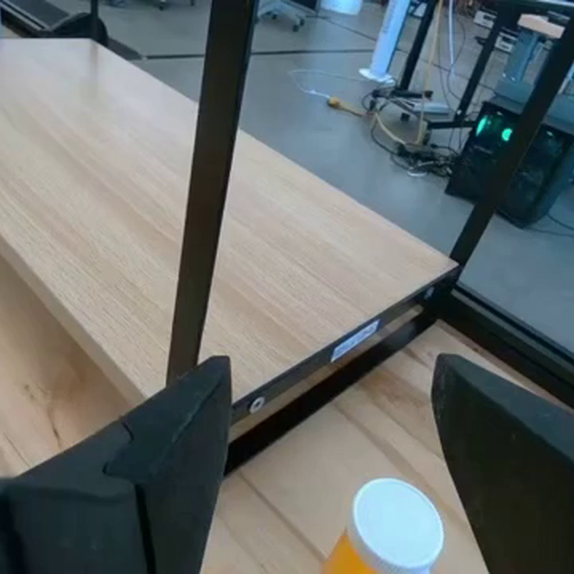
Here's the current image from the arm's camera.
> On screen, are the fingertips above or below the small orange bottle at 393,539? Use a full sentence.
In the photo, the fingertips are above the small orange bottle at 393,539.
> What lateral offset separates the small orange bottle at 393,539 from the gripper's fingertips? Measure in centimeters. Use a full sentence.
The arm's lateral step to align the jaws with the small orange bottle at 393,539 is 1.9 cm to the right.
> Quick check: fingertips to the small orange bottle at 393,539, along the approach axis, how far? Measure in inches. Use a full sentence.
The small orange bottle at 393,539 lies ahead of the gripper tips, along the gripper axis, by 0.5 in.
